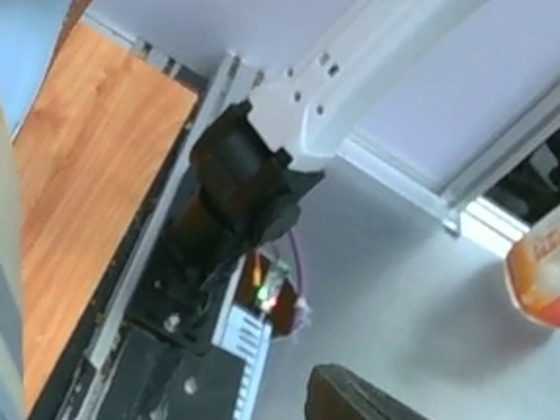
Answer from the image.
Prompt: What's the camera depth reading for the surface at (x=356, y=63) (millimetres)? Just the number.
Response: 562

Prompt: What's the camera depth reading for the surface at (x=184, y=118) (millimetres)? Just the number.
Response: 825

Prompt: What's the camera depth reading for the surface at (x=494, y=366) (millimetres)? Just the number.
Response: 855

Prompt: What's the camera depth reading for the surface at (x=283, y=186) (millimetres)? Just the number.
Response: 598

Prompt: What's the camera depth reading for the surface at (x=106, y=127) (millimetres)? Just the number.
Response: 749

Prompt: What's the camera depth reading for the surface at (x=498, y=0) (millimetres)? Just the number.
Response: 867

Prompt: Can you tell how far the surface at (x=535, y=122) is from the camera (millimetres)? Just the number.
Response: 926

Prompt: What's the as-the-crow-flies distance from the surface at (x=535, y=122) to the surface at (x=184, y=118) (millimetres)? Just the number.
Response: 359

